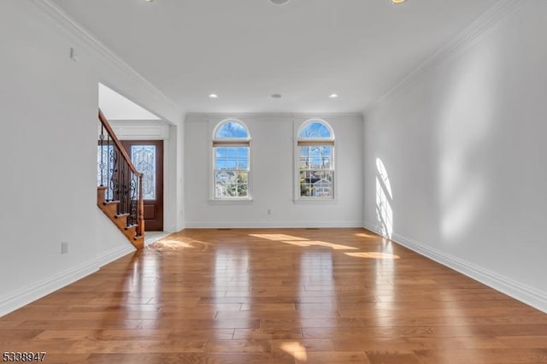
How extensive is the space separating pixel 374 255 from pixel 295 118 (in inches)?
156

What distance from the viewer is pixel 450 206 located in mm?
3520

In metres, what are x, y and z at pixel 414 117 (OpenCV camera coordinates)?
(2.12, -0.97, 4.45)

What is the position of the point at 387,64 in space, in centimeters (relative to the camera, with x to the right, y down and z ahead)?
(159, -163, 412)

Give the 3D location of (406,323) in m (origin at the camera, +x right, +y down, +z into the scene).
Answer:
(0.93, 0.99, 2.08)

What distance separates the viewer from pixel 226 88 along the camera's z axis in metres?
5.12

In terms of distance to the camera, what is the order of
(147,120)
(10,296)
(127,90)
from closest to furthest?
(10,296) < (127,90) < (147,120)

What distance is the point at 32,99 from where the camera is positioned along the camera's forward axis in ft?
8.44

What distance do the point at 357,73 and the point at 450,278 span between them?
3.04 metres

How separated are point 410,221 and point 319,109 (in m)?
3.23

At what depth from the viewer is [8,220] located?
233 cm

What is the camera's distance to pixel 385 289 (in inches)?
109

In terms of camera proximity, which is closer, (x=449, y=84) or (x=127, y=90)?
(x=449, y=84)

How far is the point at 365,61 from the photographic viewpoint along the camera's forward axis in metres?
4.02

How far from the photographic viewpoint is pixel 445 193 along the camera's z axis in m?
3.62

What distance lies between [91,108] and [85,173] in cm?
77

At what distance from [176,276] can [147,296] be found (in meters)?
0.61

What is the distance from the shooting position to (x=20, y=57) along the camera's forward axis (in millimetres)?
2475

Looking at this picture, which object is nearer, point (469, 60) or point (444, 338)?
point (444, 338)

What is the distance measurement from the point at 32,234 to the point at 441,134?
4480 mm

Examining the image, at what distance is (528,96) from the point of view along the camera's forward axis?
2459 millimetres

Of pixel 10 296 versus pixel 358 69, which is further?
pixel 358 69

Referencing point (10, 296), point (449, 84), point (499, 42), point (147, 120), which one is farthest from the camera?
point (147, 120)
